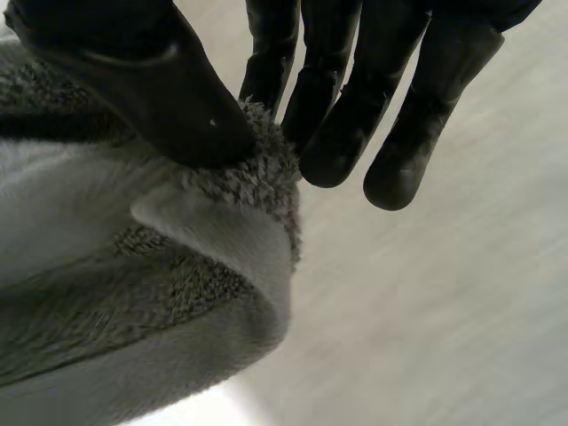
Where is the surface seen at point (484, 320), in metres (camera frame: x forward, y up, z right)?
(0.536, -0.171, 0.314)

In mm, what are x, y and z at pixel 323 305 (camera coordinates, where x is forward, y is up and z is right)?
(587, -161, 72)

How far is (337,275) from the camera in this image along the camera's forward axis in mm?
588

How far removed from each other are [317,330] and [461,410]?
247 mm

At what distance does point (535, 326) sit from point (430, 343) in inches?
6.04

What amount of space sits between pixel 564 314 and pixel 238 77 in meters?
0.663

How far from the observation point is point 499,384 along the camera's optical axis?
1.718 ft

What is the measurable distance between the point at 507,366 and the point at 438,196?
0.275 m

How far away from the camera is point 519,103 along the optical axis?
556 millimetres

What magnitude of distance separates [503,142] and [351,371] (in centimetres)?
44.4

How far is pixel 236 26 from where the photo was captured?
67.5cm

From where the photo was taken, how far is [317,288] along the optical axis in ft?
1.943

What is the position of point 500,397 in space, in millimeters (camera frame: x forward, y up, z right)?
(522, -282, 332)

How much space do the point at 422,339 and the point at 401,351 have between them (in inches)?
1.46

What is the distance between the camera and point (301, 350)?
1.928ft

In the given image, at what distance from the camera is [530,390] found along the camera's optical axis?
0.515 metres

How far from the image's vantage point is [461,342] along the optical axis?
0.539m

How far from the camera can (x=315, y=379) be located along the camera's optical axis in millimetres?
578
